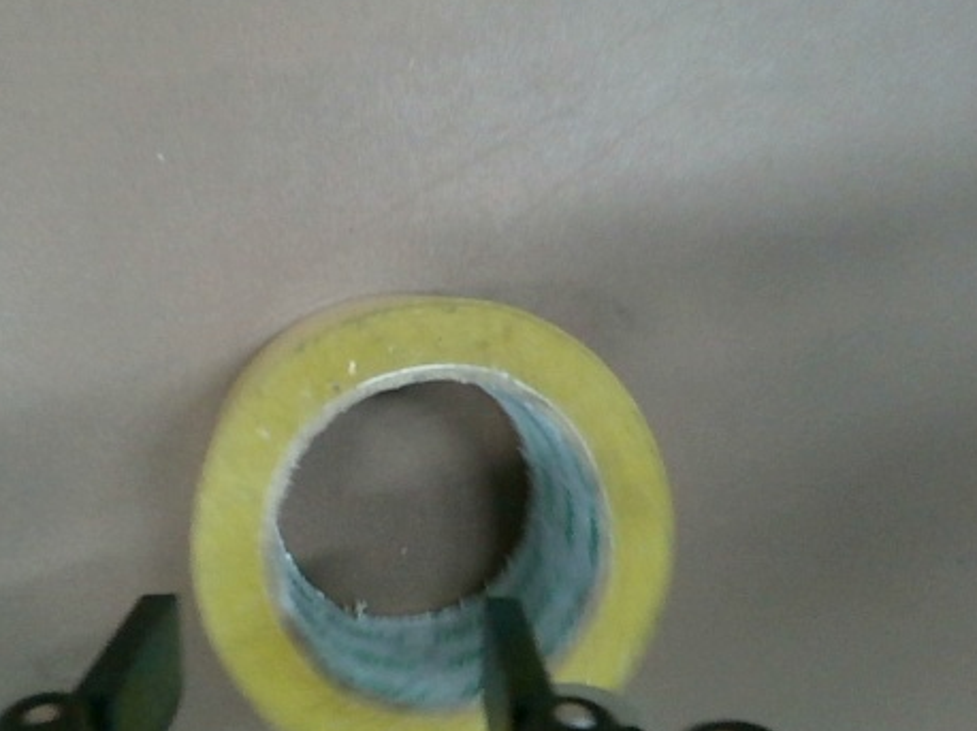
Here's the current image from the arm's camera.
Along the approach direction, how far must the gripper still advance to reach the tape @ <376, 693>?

Close to 1.8 cm.

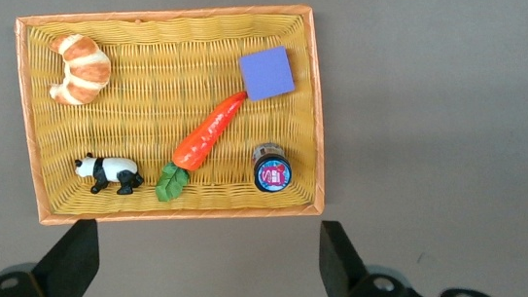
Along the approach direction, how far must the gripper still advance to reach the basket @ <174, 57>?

Close to 40.2 cm.

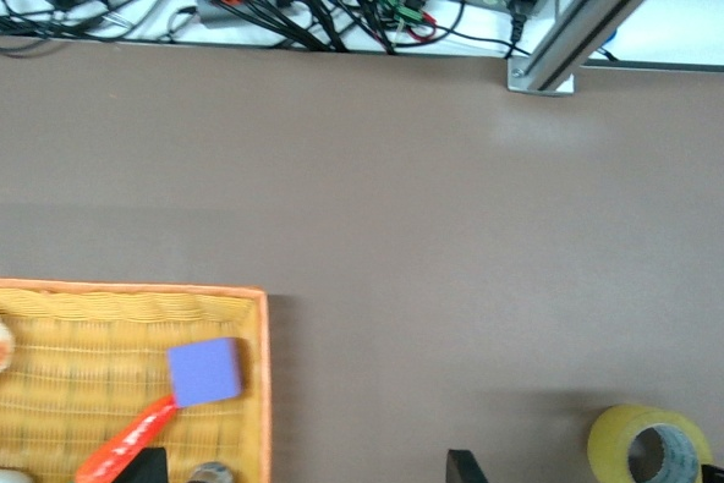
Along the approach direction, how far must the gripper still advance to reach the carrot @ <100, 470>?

Close to 31.2 cm.

